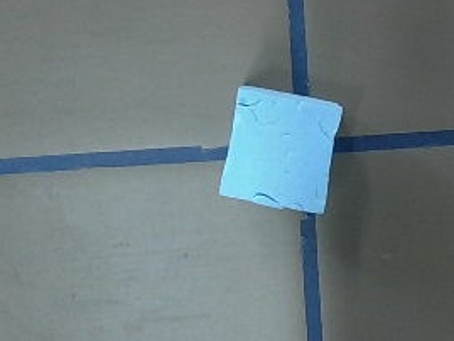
Operator: How wide does the pale sky-blue foam cube measure?
(A) 0.056 meters
(B) 0.114 meters
Robot: A
Operator: Along the viewing direction, how far away is the pale sky-blue foam cube?
(A) 0.430 meters
(B) 0.221 meters
Robot: A
